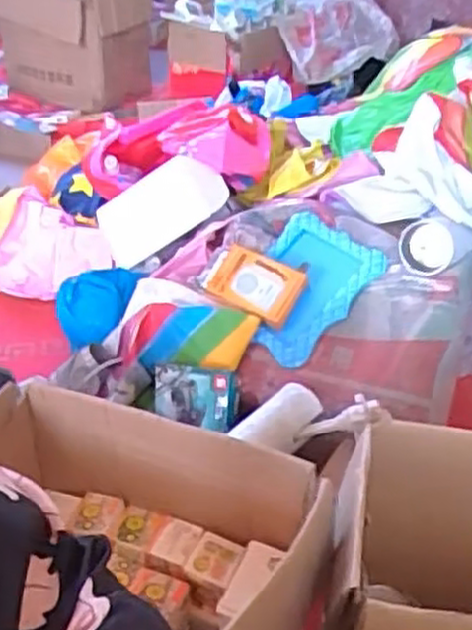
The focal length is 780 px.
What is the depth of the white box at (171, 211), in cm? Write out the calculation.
Edges: (109, 249), (222, 175)
Real size ≈ 25.6 cm
Apparent size = sqrt((222 - 109)^2 + (249 - 175)^2) = 135 px
Depth = focal length * real size / apparent size = 780 * 25.6 / 135 = 147.9 cm
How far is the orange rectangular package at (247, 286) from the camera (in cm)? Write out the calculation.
Edges: (210, 267), (295, 305)
Real size ≈ 14.0 cm
Apparent size = sqrt((295 - 210)^2 + (305 - 267)^2) = 93 px
Depth = focal length * real size / apparent size = 780 * 14.0 / 93 = 117.4 cm
